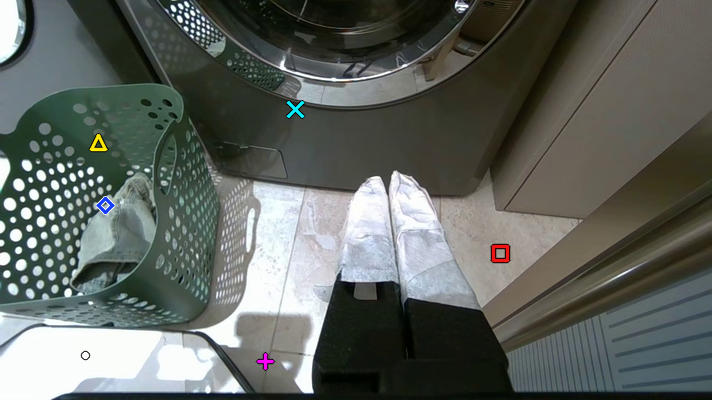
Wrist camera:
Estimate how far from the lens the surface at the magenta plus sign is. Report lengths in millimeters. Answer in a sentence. The camera is 692 mm from the surface at the magenta plus sign.
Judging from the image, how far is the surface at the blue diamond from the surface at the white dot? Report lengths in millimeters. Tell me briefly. approx 290 mm
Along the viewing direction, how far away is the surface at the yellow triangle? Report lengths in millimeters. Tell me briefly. 719 mm.
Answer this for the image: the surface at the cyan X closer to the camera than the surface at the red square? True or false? True
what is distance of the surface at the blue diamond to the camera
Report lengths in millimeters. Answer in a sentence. The surface at the blue diamond sits about 734 mm away.
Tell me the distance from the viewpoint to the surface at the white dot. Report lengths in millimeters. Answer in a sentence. It's 678 mm away.
